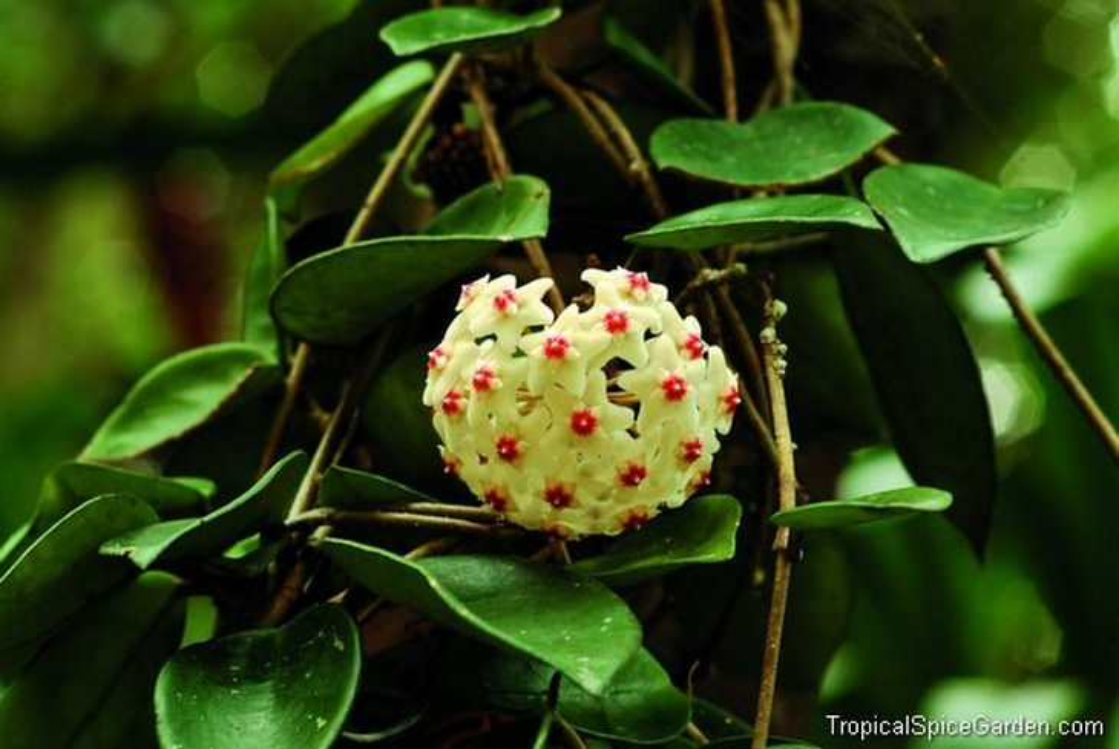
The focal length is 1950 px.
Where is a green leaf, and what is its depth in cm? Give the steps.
Position in the image: (922, 377)
Endpoints: (863, 233), (980, 552)
Apparent size = √((980 - 863)² + (552 - 233)²) = 340 px
Real size ≈ 9.5 cm
Depth = focal length × real size / apparent size = 1950 × 9.5 / 340 = 54.5 cm
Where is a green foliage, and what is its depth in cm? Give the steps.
Position in the image: (508, 607)
Endpoints: (327, 549), (636, 647)
Apparent size = √((636 - 327)² + (647 - 549)²) = 324 px
Real size ≈ 7.1 cm
Depth = focal length × real size / apparent size = 1950 × 7.1 / 324 = 42.7 cm
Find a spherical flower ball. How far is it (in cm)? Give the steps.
Position in the image: (577, 403)
Endpoints: (426, 385), (730, 421)
Apparent size = √((730 - 426)² + (421 - 385)²) = 306 px
Real size ≈ 7.0 cm
Depth = focal length × real size / apparent size = 1950 × 7.0 / 306 = 44.6 cm
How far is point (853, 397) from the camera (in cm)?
58.4
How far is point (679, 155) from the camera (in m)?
0.52
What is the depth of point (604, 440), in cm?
44.3
